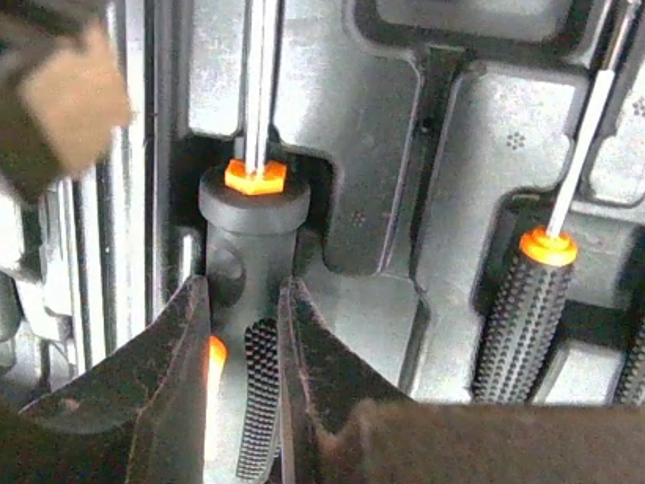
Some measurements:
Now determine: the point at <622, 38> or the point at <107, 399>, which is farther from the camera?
The point at <622, 38> is farther.
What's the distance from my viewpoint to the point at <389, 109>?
Somewhere near 12.1 cm.
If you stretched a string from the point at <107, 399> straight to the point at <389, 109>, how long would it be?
Around 7.6 cm.
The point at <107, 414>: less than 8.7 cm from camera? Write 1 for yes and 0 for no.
1
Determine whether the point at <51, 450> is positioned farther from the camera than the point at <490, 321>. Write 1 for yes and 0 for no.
0
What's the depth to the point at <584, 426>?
I'd estimate 3.5 cm.
